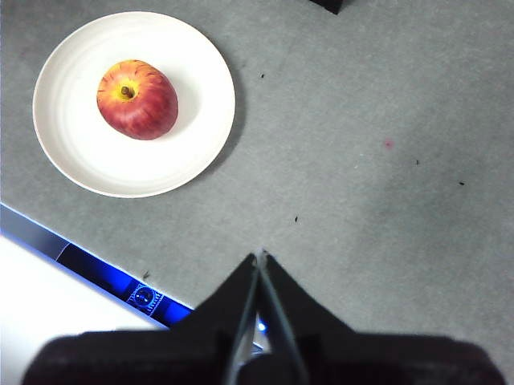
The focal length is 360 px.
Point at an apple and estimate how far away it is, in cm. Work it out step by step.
Pixel: (136, 98)
Endpoints: (118, 131), (158, 70)
Span in the image = √((158 - 118)² + (131 - 70)²) = 73 px
Real span ≈ 6.6 cm
Distance from the camera = focal length · real span / span in the image = 360 · 6.6 / 73 = 32.5 cm
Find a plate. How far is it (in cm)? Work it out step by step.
Pixel: (111, 164)
Endpoints: (33, 104), (234, 104)
Span in the image = 234 - 33 = 201 px
Real span ≈ 20.0 cm
Distance from the camera = focal length · real span / span in the image = 360 · 20.0 / 201 = 35.8 cm
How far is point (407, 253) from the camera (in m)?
0.381
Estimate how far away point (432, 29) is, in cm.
42.5
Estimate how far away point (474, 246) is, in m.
0.386
